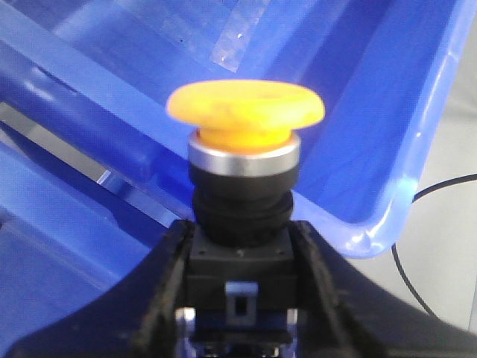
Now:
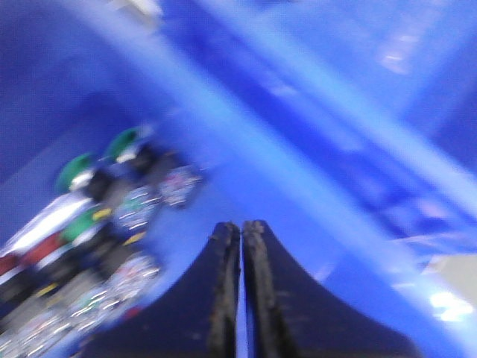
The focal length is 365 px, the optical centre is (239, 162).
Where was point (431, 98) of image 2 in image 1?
hidden
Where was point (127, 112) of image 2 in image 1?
out of view
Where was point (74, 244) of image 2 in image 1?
out of view
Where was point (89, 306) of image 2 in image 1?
out of view
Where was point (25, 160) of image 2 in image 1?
out of view
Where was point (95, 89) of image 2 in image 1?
out of view
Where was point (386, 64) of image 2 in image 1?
[215, 62]
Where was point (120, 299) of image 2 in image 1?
out of view
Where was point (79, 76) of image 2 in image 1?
out of view
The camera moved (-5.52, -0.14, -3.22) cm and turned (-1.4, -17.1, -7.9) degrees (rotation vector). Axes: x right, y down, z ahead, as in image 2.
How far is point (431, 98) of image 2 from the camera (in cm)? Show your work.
Match in image 1: hidden, so can't triangulate
Estimated depth ≈ 37.7 cm
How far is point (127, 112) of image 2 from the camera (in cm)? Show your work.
Match in image 1: out of view, so can't triangulate
Estimated depth ≈ 32.9 cm
